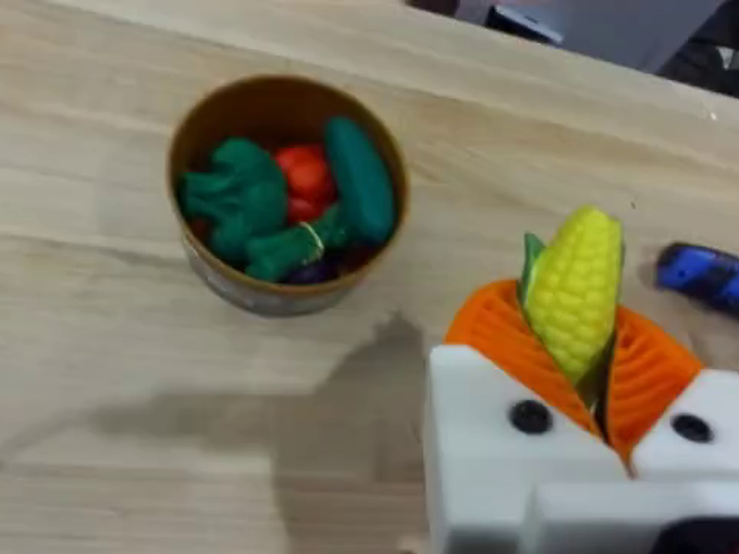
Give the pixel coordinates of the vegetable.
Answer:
(571, 288)

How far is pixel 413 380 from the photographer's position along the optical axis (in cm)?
41.4

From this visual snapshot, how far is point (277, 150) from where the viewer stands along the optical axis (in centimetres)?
39.8

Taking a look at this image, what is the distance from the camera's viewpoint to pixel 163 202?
413 mm

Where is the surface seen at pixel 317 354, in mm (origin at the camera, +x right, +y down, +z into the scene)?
(-36, 56, 405)

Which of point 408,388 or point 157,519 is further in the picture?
point 408,388

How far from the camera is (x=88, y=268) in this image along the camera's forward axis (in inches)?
15.30

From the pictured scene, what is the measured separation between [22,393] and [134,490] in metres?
0.090

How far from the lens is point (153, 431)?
1.203 ft

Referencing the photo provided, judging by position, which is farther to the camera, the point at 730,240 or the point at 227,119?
the point at 730,240

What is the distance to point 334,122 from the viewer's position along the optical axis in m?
0.357

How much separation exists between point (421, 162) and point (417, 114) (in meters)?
0.046

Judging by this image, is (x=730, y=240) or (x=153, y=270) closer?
(x=153, y=270)

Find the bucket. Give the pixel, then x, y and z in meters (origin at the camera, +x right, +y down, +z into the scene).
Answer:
(288,194), at (-0.049, -0.050, 0.348)

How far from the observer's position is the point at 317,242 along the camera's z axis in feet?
1.110

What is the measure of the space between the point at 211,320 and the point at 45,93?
202mm

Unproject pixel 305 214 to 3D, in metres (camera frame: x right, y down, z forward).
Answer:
(-0.040, -0.040, 0.363)

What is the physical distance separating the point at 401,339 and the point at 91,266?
218 mm

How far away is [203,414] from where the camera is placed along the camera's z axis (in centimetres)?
37.6
